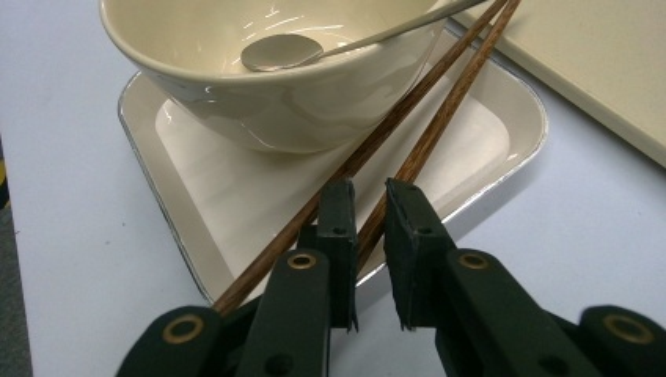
> What distance separates the shallow white dish at column 504, row 132 from the camera?
(1) 39 mm (2) 77 mm (3) 151 mm (4) 20 mm
3
> What's the range from the camera to pixel column 495, row 285?
(1) 62 mm (2) 33 mm (3) 116 mm (4) 18 mm
1
> How far is the cream bowl at column 259, row 87 from where the picture was taken?
(1) 226 mm (2) 87 mm (3) 54 mm (4) 140 mm
2
> Estimate depth: the metal spoon at column 285, row 52.
(1) 160 mm (2) 99 mm (3) 258 mm (4) 61 mm
1
> distance from camera to pixel column 88, row 128?
(1) 177 mm (2) 112 mm (3) 282 mm (4) 449 mm
1
> Looking at this photo, is pixel column 143, row 233 or pixel column 90, row 18 farther from where the picture was taken?
(1) pixel column 143, row 233 (2) pixel column 90, row 18
2
> I'd like the distance from the camera to pixel column 570, row 296.
(1) 446 mm (2) 118 mm (3) 865 mm (4) 229 mm
2
> Straight-line distance, the metal spoon at column 285, row 52 to the cream bowl at column 259, row 87?
(1) 83 mm (2) 124 mm (3) 55 mm
1
